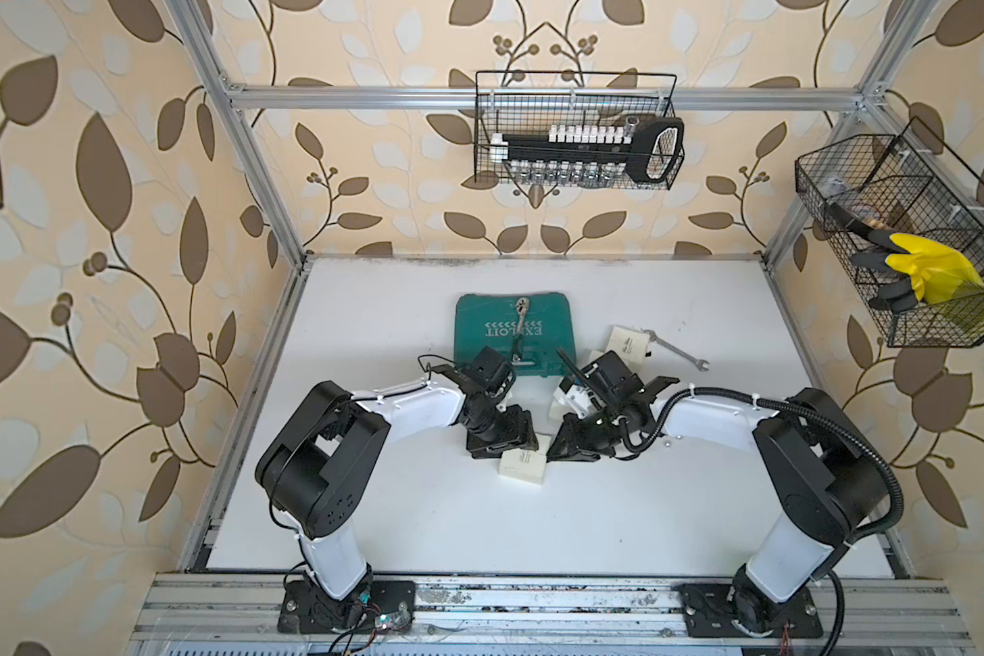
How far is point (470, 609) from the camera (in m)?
0.761
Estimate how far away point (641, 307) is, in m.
1.123
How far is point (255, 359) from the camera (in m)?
1.096
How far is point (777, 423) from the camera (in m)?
0.499
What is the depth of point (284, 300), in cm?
121.3
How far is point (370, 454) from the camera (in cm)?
48.2
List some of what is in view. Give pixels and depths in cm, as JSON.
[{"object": "silver open-end wrench", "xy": [702, 364], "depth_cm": 103.2}, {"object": "aluminium front rail", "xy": [174, 611], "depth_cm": 75.9}, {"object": "silver wrench on case", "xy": [522, 306], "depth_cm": 104.8}]
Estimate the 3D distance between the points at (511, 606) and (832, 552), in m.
0.453
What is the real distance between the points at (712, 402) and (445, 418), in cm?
33.2
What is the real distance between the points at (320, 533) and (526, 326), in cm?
62.9
